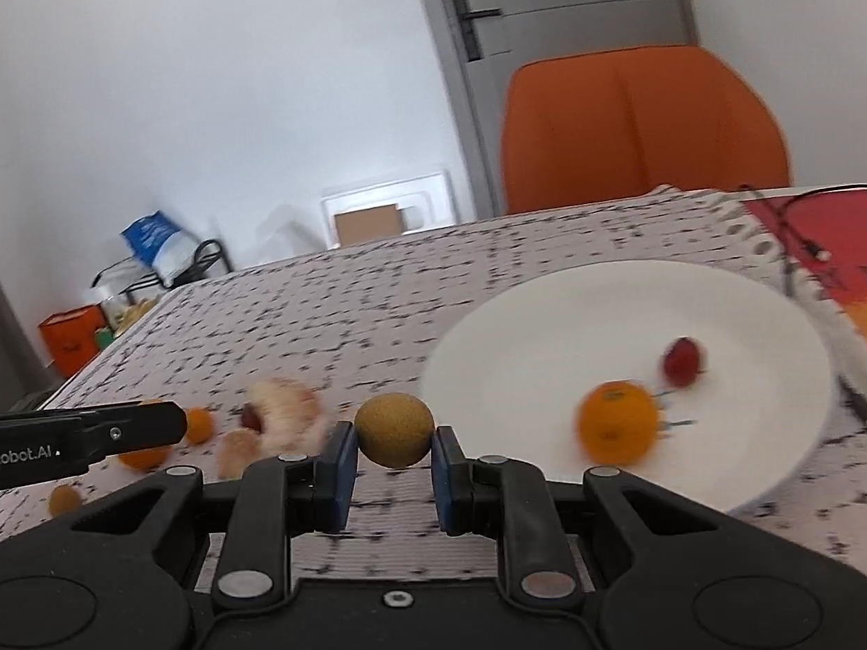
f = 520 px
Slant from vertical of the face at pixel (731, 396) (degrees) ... 79
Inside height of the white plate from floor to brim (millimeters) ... 32
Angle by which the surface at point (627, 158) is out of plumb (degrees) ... 20
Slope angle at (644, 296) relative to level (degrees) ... 37
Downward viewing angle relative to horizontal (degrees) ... 29
